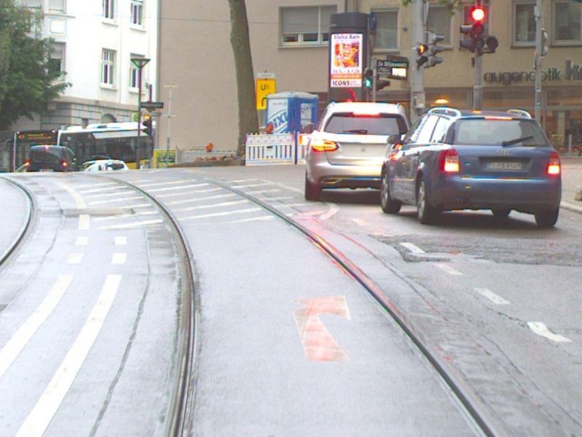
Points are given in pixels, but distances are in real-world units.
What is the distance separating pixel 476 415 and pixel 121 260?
11.0m

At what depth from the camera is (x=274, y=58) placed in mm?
79542

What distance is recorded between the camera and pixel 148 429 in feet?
37.7

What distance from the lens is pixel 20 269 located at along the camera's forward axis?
21927 mm

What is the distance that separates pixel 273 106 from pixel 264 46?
188cm

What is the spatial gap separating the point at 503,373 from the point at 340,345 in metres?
1.79

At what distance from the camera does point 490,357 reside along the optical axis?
1488 cm

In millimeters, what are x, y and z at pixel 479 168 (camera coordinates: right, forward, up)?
(2287, 30842, 597)

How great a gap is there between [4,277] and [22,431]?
9415mm

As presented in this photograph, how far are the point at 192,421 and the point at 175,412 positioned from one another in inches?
12.9

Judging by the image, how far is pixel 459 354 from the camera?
14985 mm

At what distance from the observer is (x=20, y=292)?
63.1 ft

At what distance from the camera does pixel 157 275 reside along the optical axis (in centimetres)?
2111

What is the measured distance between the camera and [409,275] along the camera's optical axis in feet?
70.2

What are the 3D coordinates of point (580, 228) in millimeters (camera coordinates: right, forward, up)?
(3495, 30762, -125)

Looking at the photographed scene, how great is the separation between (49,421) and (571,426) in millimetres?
2447

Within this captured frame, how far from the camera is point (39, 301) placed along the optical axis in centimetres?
1844

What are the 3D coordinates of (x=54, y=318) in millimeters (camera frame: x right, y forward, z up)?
(-1585, 17201, -664)

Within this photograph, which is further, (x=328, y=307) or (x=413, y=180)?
(x=413, y=180)

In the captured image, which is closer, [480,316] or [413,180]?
[480,316]
